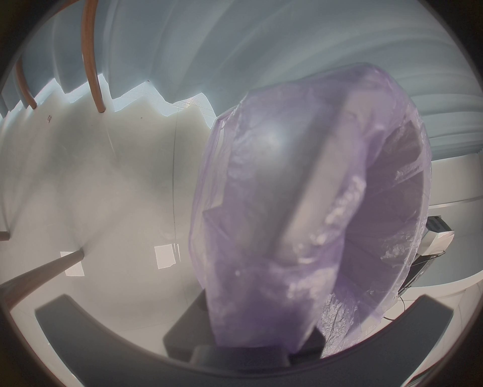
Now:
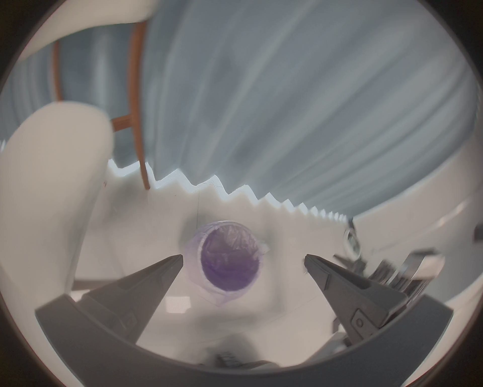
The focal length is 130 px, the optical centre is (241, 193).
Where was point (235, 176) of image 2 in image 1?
[232, 91]
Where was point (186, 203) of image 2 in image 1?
[158, 129]
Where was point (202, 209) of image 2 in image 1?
[181, 137]
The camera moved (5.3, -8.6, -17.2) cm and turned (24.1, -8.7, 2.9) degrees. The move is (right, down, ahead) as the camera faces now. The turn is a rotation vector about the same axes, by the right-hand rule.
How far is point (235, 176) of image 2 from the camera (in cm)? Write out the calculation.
In image 1: (232, 91)
Lens distortion: too large to triangulate
Depth ~ 68.3 cm
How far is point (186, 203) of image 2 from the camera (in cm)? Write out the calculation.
In image 1: (158, 129)
Lens distortion: too large to triangulate
Depth ~ 66.9 cm
